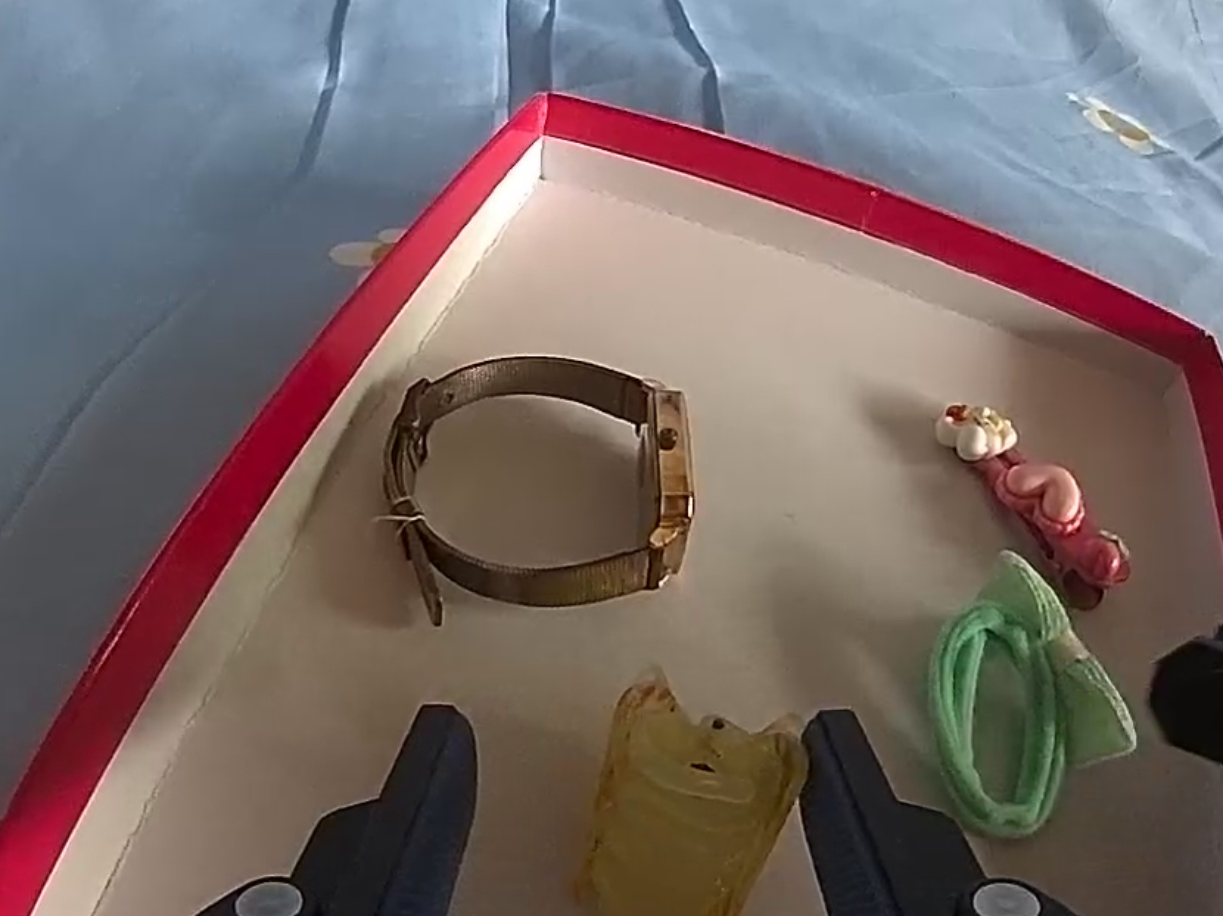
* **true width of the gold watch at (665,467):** 56 millimetres
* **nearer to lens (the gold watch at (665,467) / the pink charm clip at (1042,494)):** the gold watch
